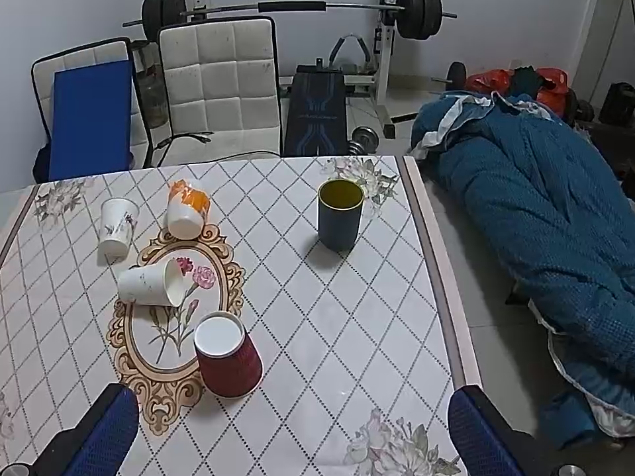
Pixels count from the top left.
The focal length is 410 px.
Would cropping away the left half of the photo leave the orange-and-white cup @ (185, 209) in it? No
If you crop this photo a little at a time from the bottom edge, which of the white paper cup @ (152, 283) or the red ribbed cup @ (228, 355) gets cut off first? The red ribbed cup
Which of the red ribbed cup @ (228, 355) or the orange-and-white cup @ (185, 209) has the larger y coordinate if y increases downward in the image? The red ribbed cup
